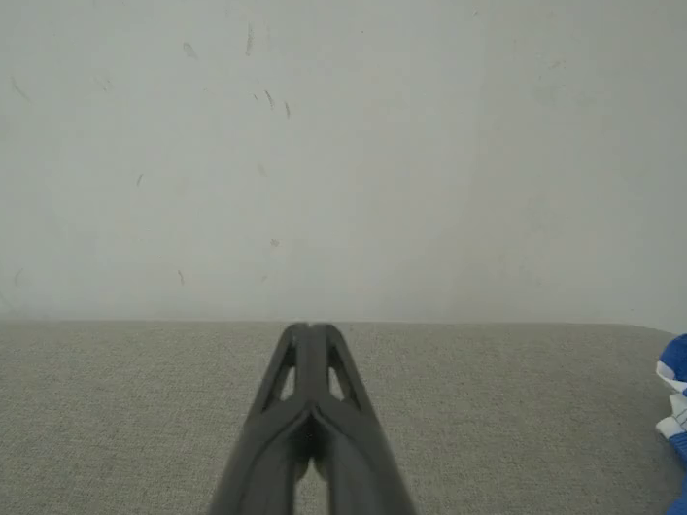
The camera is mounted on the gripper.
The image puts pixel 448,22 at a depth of 48cm.
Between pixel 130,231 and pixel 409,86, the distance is 37cm.
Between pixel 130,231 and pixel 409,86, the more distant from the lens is pixel 130,231.
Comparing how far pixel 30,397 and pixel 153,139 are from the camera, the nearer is pixel 30,397.
